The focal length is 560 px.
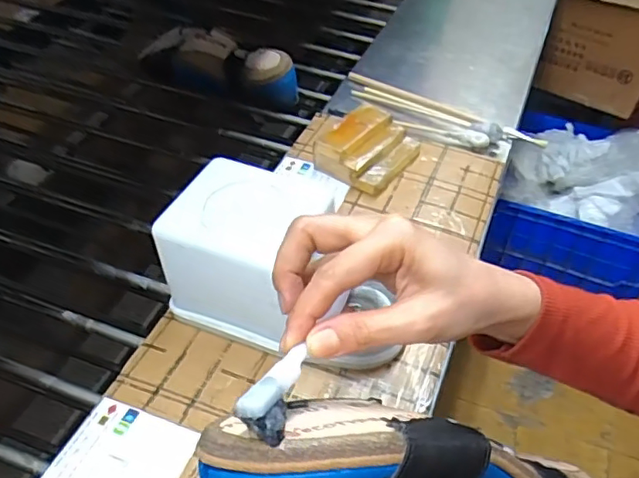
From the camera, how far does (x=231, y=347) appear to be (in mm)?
458

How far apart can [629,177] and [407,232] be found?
4.279 ft

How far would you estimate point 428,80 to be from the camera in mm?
786

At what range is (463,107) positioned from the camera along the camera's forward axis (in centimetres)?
75.5

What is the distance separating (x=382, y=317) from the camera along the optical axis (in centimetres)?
26.5

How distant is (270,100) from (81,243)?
449 millimetres

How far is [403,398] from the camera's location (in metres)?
0.426

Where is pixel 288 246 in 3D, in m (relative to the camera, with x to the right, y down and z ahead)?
(-0.015, 0.004, 0.287)

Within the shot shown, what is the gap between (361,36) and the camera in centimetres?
97.2

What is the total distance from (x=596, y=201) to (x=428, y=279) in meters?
1.229

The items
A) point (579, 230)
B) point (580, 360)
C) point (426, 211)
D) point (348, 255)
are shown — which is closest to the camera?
point (348, 255)

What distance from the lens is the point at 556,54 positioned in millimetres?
1461

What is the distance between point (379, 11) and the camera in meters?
1.052

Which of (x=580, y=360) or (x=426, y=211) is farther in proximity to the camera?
(x=426, y=211)

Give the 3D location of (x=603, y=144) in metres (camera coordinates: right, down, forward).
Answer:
(0.742, -0.246, 1.429)

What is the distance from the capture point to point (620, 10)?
1.274 metres

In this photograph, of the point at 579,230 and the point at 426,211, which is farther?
the point at 579,230

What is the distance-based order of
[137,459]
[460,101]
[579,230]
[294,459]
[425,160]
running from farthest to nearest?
[579,230] > [460,101] > [425,160] > [137,459] > [294,459]

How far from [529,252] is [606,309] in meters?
1.174

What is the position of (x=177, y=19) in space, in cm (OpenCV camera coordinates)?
(-24.4, -38.0, 102.7)

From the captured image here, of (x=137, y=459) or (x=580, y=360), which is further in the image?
(x=137, y=459)

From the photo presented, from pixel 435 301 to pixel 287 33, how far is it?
81.1 cm

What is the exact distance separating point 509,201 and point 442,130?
2.478 ft
